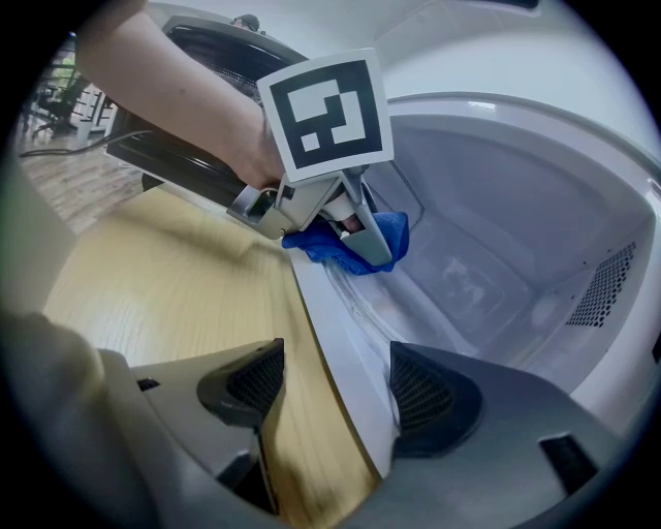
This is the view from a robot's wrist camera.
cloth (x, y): (394, 232)
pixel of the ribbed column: No ribbed column in this image
